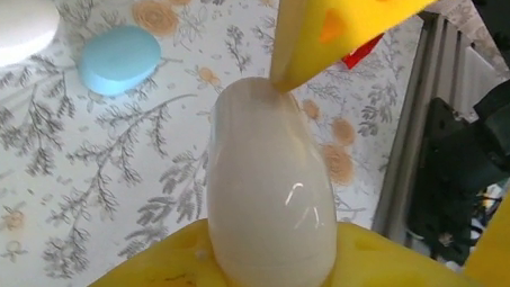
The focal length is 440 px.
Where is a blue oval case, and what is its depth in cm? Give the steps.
Position in the image: (121, 60)
Opposite edges: (83, 83), (153, 36)
Size in pixels = √((153 − 83)² + (83 − 36)²) = 84 px
Physical size ≈ 6.0 cm
Distance from the camera = focal length × physical size / size in pixels = 440 × 6.0 / 84 = 31.4 cm
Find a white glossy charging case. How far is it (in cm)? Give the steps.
Position in the image: (269, 179)
Opposite edges: (209, 220), (336, 213)
Size in pixels = √((336 − 209)² + (220 − 213)²) = 127 px
Physical size ≈ 2.1 cm
Distance from the camera = focal length × physical size / size in pixels = 440 × 2.1 / 127 = 7.3 cm
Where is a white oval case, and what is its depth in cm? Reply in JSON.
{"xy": [9, 27], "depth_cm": 26.8}
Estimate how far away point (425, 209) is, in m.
0.413
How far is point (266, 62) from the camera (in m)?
0.416
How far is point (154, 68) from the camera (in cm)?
32.0
